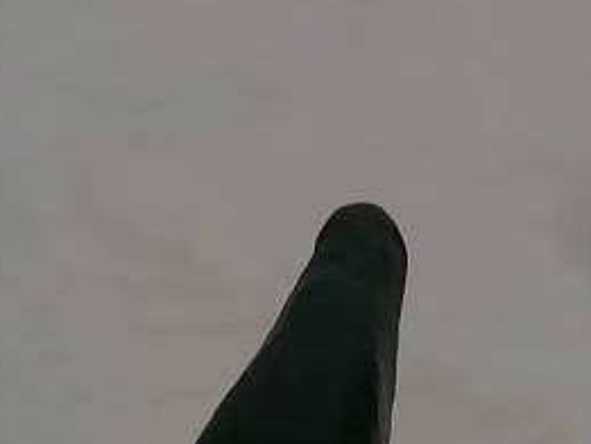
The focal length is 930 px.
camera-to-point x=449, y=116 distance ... 45.9 cm.
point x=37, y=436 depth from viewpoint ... 39.3 cm.
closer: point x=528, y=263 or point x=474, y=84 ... Point x=528, y=263.
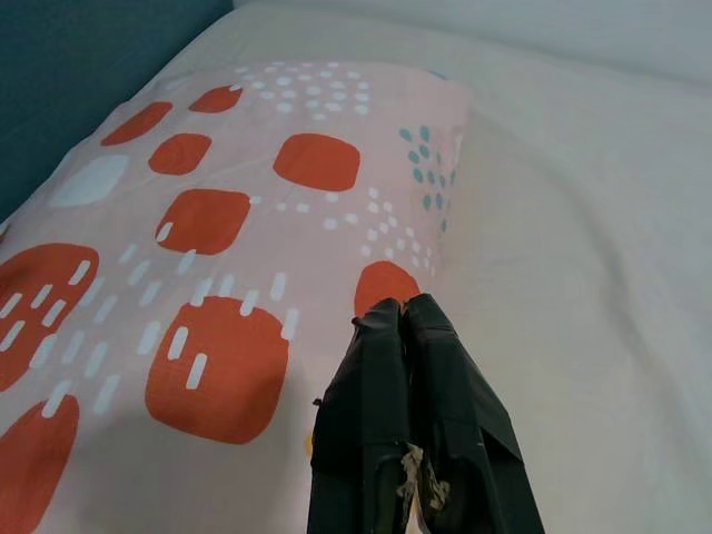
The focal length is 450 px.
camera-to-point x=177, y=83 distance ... 38.8 cm.
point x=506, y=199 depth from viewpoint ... 51.5 cm.
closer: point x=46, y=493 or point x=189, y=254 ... Point x=46, y=493.
